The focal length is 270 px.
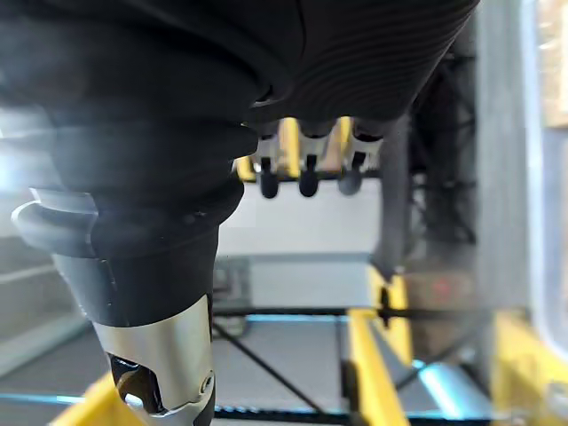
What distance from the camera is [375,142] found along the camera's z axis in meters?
0.129

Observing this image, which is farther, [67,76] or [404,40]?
[404,40]

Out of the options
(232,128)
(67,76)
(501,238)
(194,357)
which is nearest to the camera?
(67,76)

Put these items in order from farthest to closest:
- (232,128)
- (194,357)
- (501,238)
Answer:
(501,238) > (194,357) > (232,128)

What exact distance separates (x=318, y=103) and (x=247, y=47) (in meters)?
0.043

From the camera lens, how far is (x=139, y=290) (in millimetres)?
68

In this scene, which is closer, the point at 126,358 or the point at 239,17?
the point at 239,17

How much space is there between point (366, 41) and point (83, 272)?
8.4 centimetres

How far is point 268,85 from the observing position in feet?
0.206

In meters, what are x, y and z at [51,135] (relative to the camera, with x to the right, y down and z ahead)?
(-0.039, -0.016, 0.046)

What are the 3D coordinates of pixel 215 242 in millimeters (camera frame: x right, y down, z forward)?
(-18, 5, 76)

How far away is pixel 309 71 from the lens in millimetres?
71

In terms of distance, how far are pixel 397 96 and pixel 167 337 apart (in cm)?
10.3

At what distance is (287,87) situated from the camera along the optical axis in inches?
2.70

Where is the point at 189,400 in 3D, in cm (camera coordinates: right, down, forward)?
(-2.9, 5.8, 8.9)

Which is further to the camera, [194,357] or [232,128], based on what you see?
[194,357]

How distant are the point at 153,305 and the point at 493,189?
128.5 cm

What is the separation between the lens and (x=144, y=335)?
75 millimetres

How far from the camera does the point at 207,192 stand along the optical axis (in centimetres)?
6.3

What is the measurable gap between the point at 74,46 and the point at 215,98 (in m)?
0.023

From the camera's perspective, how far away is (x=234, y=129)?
0.062 m

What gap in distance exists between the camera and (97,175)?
0.048m

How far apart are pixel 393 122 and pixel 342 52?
51 millimetres
